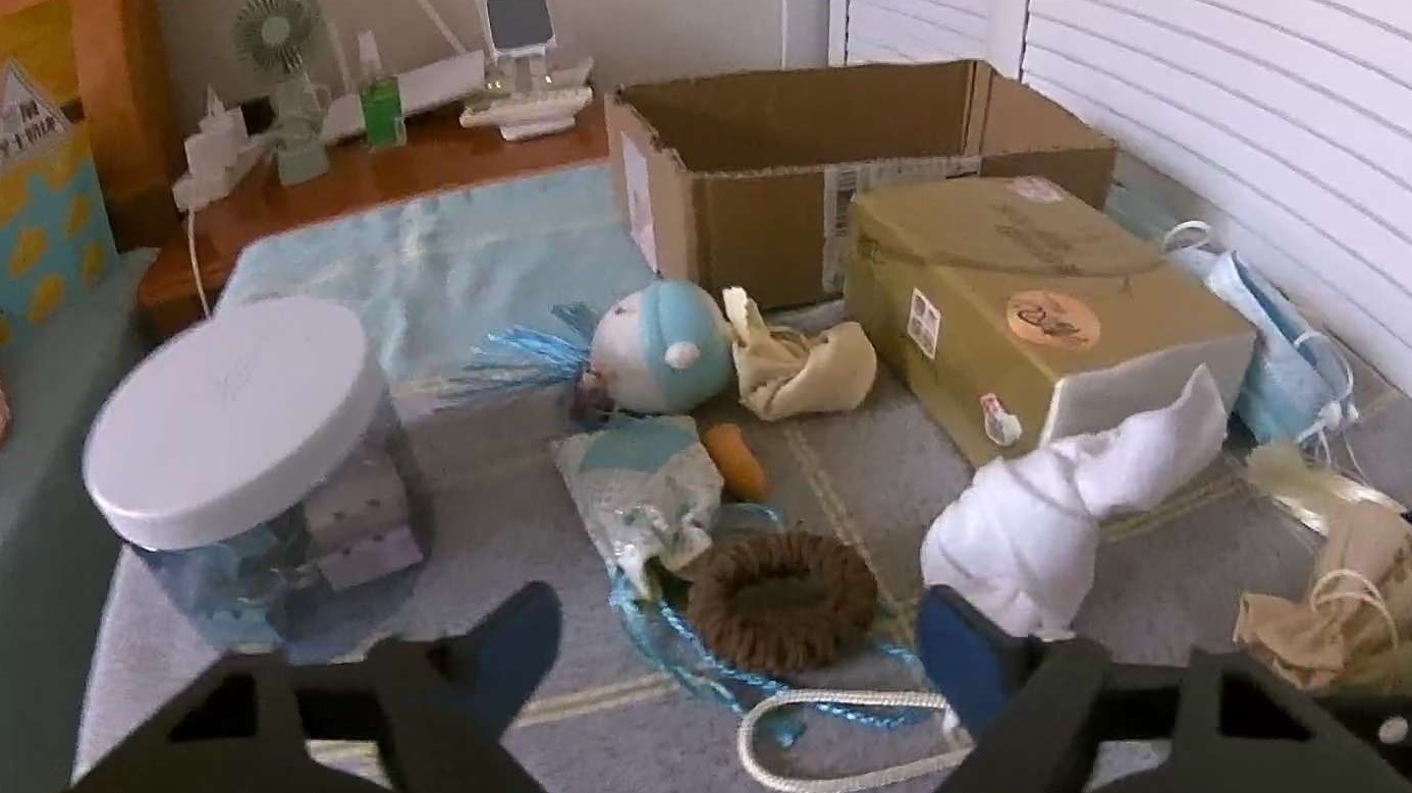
Prompt: To approach the brown scrunchie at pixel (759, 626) from the side facing the white-lidded jar, do I come in from the right or left, in the camera view?
Response: Left.

Prompt: If something were placed exactly halfway between the brown scrunchie and the white-lidded jar, would it appear to the left of the brown scrunchie?
Response: Yes.

